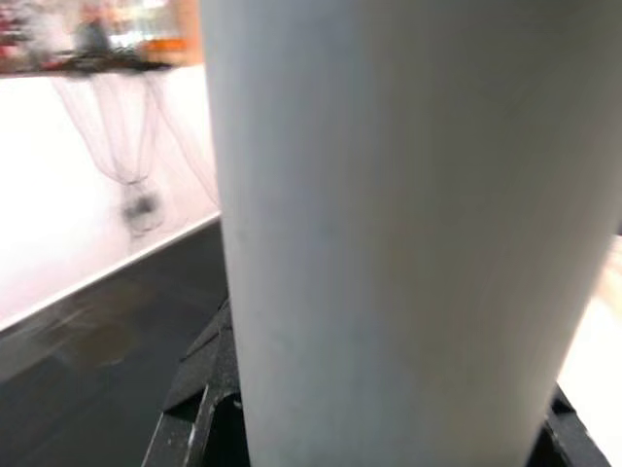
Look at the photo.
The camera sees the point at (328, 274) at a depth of 5cm.
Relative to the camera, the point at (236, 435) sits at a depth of 6cm.
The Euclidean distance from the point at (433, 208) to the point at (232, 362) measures 4cm.
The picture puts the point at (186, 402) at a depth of 6cm.
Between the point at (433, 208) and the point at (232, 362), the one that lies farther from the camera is the point at (232, 362).
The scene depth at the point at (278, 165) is 5cm.
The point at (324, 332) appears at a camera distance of 5cm.
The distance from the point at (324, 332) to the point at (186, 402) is 3cm.
